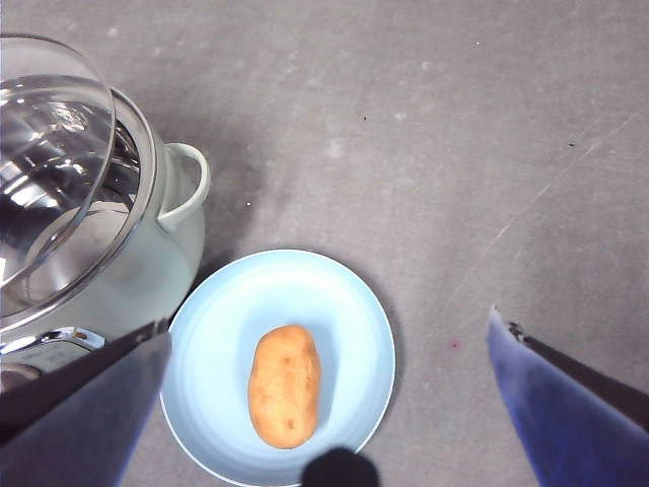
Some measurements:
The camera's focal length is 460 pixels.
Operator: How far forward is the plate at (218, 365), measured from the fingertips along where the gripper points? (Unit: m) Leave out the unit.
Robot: 0.227
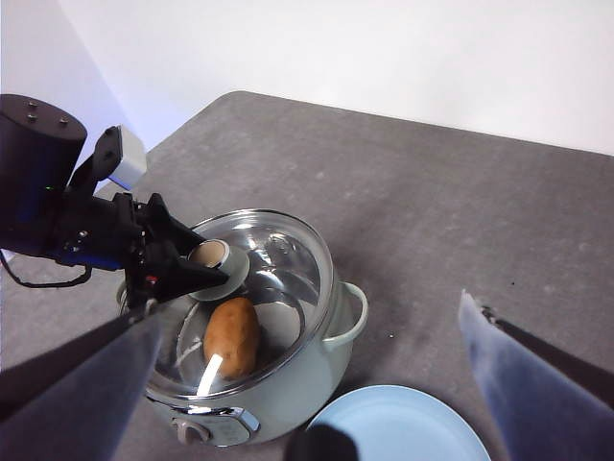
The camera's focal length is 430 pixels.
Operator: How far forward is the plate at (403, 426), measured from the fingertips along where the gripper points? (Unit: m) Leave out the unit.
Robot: 0.236
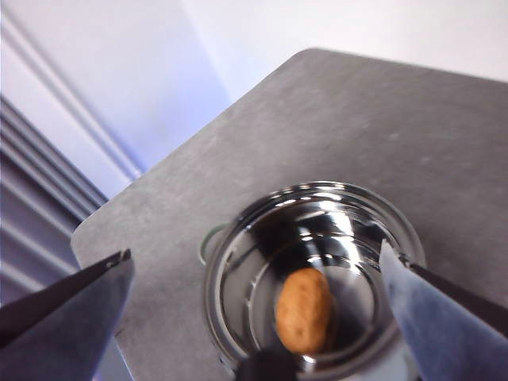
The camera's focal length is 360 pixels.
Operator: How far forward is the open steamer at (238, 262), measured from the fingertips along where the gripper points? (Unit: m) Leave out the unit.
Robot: 0.275
